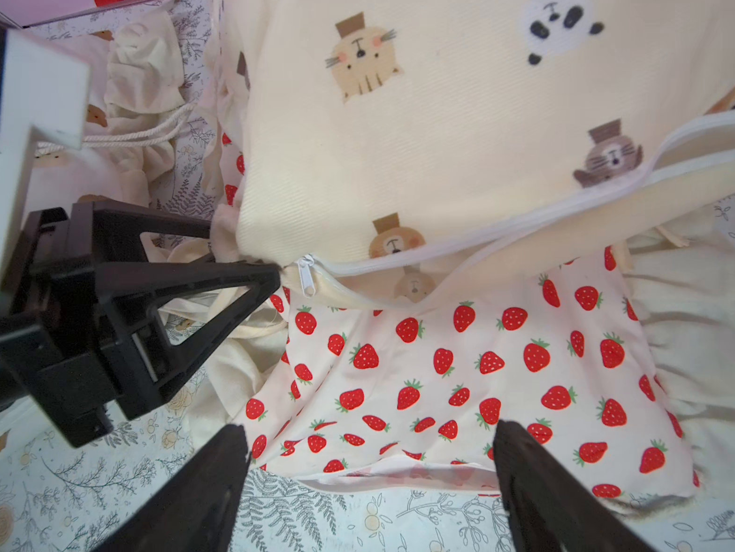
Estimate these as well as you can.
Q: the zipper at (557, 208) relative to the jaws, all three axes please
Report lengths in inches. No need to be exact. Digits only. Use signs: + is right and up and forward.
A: [+3, +2, +3]
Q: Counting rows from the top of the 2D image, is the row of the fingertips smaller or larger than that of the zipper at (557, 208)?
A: larger
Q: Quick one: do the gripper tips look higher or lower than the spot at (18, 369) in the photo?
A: lower
